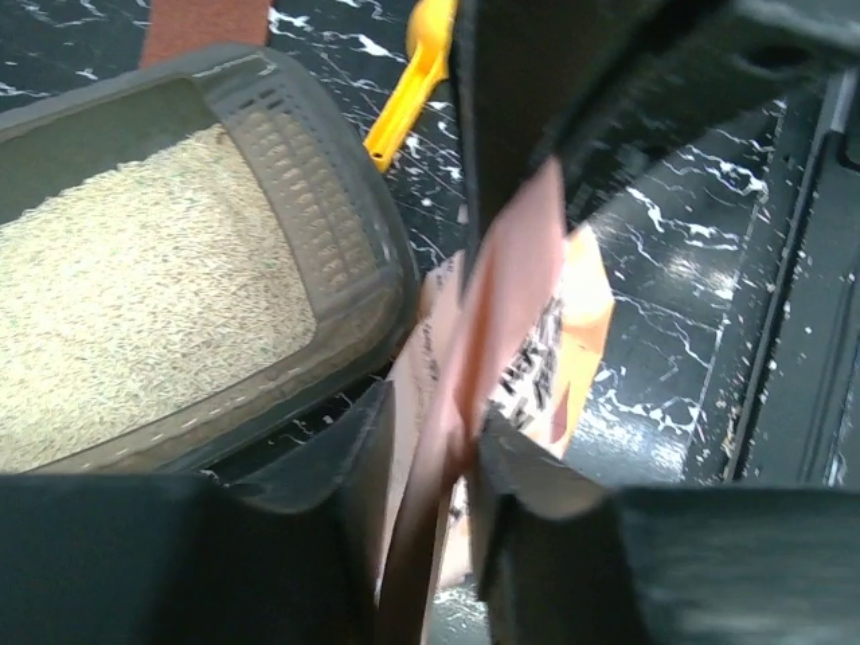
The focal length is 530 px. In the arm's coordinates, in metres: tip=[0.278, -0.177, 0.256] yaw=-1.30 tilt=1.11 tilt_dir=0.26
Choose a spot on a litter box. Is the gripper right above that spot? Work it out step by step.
Litter box: pixel (207, 262)
Spot straight below the gripper: (421, 434)
Error right in the image ≈ -0.158 m
Error up in the image ≈ 0.120 m
Image right, in the arm's axes = (cos(yaw), sin(yaw)) = (cos(-1.30), sin(-1.30)) = (0.267, -0.964)
Image up, in the arm's axes = (-sin(yaw), cos(yaw)) = (0.964, 0.267)
Move = error right * image right + error up * image up = -0.158 * (0.267, -0.964) + 0.120 * (0.964, 0.267) = (0.073, 0.184) m
Goal = tip + move = (0.278, -0.177) + (0.073, 0.184) = (0.351, 0.007) m
Distance to move = sqrt(0.073^2 + 0.184^2) = 0.198 m
Lined up (within 0.02 m)? 0.198 >= 0.02, so no
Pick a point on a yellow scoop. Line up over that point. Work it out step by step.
Yellow scoop: pixel (432, 20)
Spot straight below the gripper: (421, 434)
Error right in the image ≈ 0.004 m
Error up in the image ≈ 0.327 m
Image right, in the arm's axes = (cos(yaw), sin(yaw)) = (cos(-1.30), sin(-1.30)) = (0.267, -0.964)
Image up, in the arm's axes = (-sin(yaw), cos(yaw)) = (0.964, 0.267)
Move = error right * image right + error up * image up = 0.004 * (0.267, -0.964) + 0.327 * (0.964, 0.267) = (0.316, 0.083) m
Goal = tip + move = (0.278, -0.177) + (0.316, 0.083) = (0.594, -0.094) m
Distance to move = sqrt(0.316^2 + 0.083^2) = 0.327 m
Already lined up (within 0.02 m)? 0.327 >= 0.02, so no
